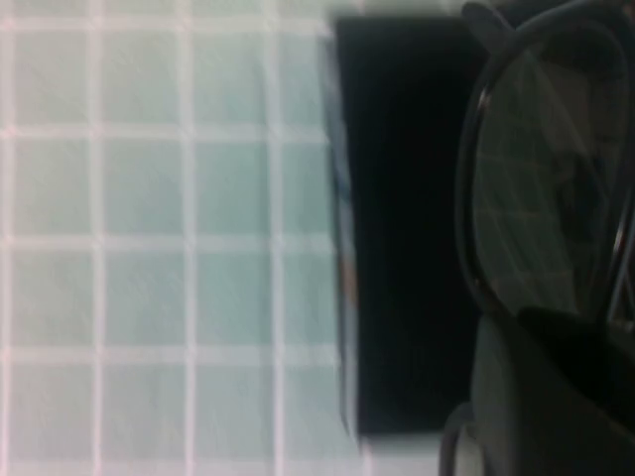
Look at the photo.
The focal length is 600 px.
- What's the range from the camera to the spot at (231,358)? (in cm)
- 27.1 centimetres.
- What's the range from the camera to the spot at (79,16)? (in cm)
- 28.4 centimetres.
- What's the range from the camera to the spot at (232,244)? (in cm)
- 27.7 centimetres.
- What's the range from the camera to the spot at (83,123)? (in cm)
- 27.9 centimetres.
- What's the range from the camera to the spot at (418,322)? (in cm)
- 24.3 centimetres.
- What's the range from the camera to the spot at (27,85)? (in cm)
- 27.9 centimetres.
